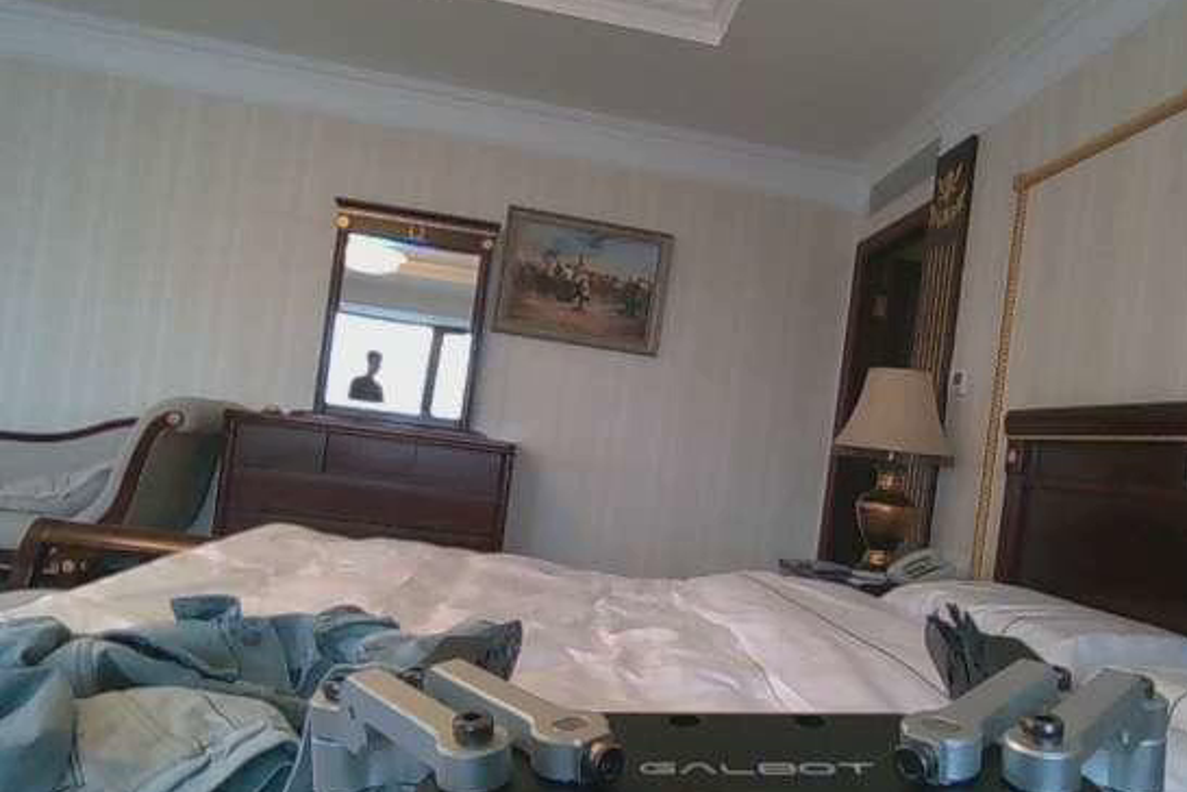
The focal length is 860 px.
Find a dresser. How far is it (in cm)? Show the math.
Position in the image: (335, 475)
Endpoints: (221, 471), (508, 488)
Apparent size = sqrt((508 - 221)^2 + (488 - 471)^2) = 288 px
Real size ≈ 114.3 cm
Depth = focal length * real size / apparent size = 860 * 114.3 / 288 = 341.3 cm
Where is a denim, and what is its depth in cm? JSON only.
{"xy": [153, 740], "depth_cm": 62.9}
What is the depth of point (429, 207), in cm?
401.4
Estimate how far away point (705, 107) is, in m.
3.88
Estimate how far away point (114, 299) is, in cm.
377.4
